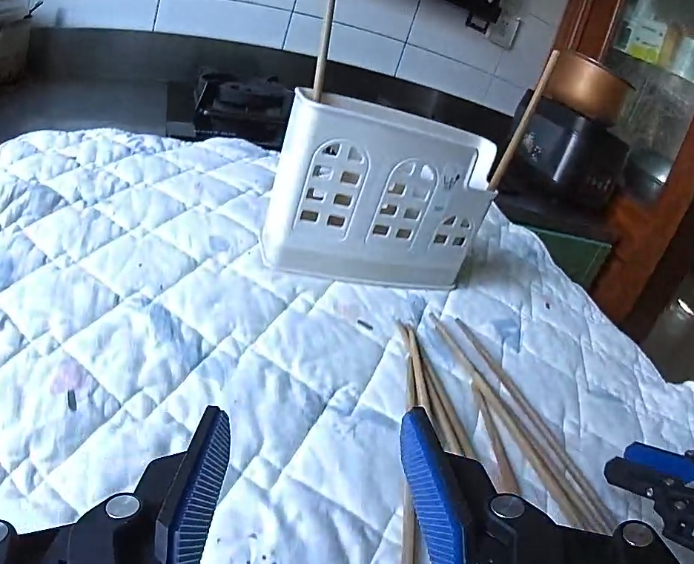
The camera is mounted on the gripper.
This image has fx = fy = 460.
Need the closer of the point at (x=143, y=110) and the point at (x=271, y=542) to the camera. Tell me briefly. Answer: The point at (x=271, y=542).
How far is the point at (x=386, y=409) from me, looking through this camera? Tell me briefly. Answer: About 290 millimetres.
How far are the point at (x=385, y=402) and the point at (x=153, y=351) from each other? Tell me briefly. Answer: About 154 millimetres apart.
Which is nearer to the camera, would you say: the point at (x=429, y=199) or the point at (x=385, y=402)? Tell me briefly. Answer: The point at (x=385, y=402), I think.
